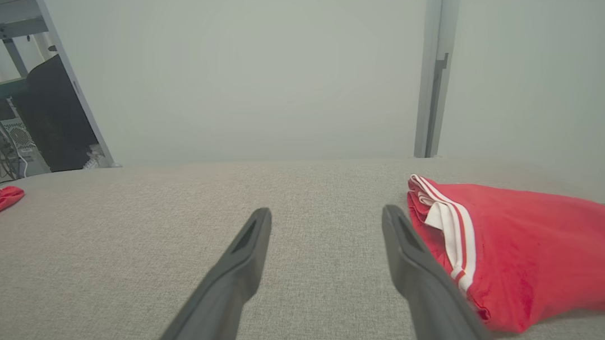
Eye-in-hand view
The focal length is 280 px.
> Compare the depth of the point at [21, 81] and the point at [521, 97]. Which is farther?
point at [21, 81]
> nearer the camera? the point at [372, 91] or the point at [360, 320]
point at [360, 320]
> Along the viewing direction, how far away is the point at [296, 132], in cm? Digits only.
77.7
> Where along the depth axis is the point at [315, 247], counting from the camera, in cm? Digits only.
27.9
